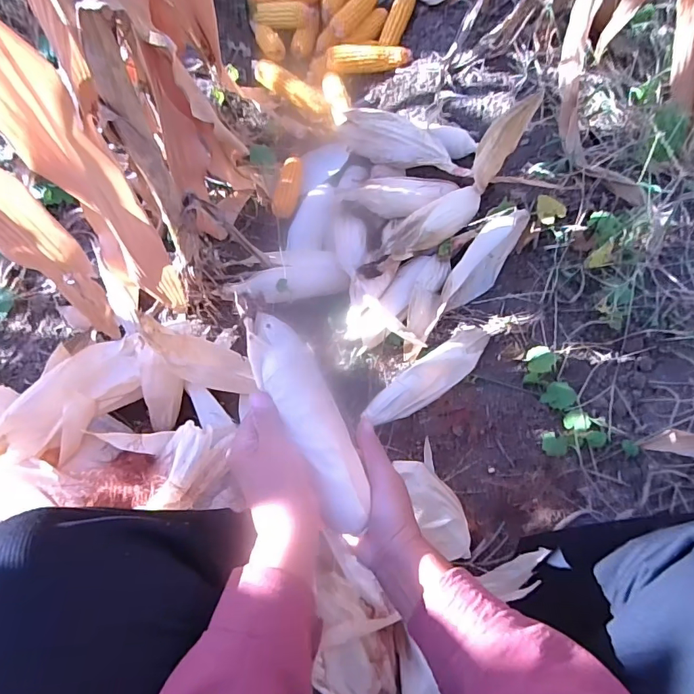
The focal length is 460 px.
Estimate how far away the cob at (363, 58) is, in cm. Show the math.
Edge pixels: (325, 59), (412, 59)
Actual span ≈ 19.1 cm
Span in the image = 412 - 325 = 87 px
Depth = focal length * actual span / span in the image = 460 * 19.1 / 87 = 101.0 cm
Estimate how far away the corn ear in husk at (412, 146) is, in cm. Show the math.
Edge pixels: (348, 148), (470, 169)
Actual span ≈ 23.9 cm
Span in the image = sqrt((470 - 348)^2 + (169 - 148)^2) = 124 px
Depth = focal length * actual span / span in the image = 460 * 23.9 / 124 = 88.7 cm
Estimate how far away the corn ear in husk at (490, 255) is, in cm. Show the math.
Edge pixels: (521, 209), (448, 311)
Actual span ≈ 21.3 cm
Span in the image = sqrt((521 - 448)^2 + (311 - 209)^2) = 125 px
Depth = focal length * actual span / span in the image = 460 * 21.3 / 125 = 78.4 cm
